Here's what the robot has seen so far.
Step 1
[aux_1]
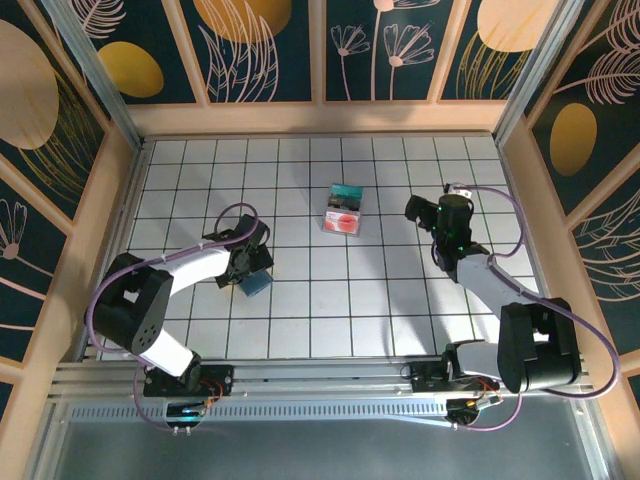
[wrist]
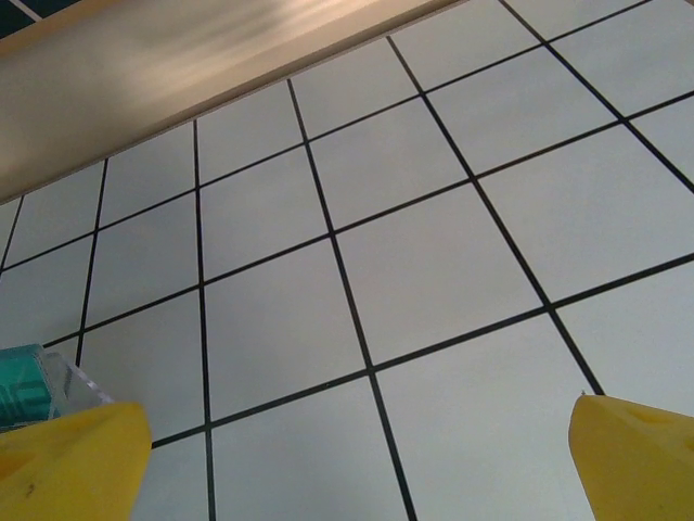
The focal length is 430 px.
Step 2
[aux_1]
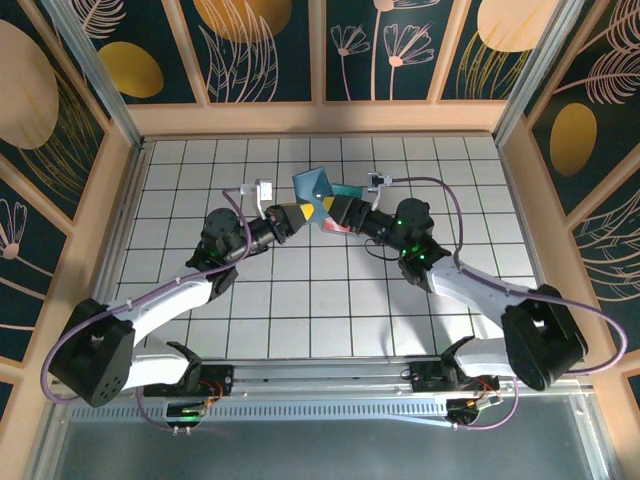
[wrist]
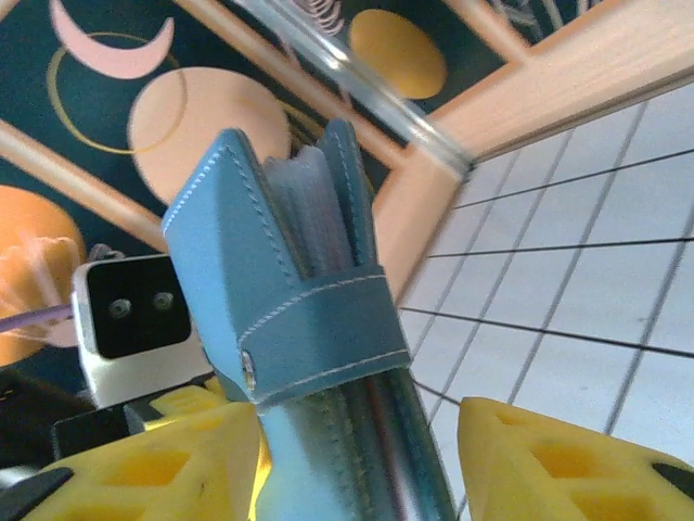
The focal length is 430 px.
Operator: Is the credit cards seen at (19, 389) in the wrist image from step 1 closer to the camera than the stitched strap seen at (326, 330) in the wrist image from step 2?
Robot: no
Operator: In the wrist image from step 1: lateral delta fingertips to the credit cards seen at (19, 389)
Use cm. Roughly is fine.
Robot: 17 cm left
